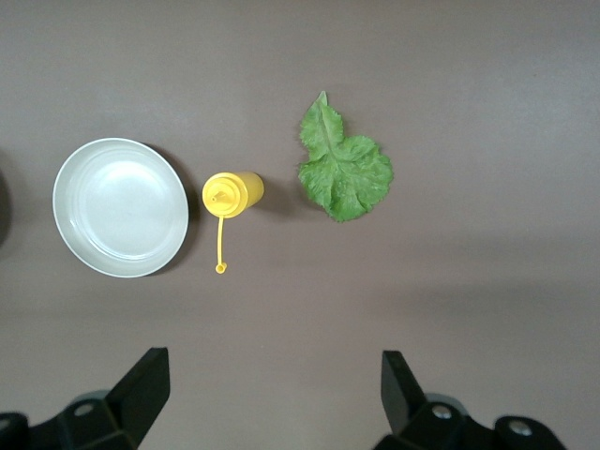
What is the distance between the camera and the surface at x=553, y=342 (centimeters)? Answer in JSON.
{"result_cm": 52.0}

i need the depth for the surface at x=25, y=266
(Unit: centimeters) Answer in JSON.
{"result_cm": 56.1}

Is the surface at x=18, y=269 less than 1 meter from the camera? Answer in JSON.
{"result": true}

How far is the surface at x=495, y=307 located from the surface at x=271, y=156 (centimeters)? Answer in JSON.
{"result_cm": 38.5}

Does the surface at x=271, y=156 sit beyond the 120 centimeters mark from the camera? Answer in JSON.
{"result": false}

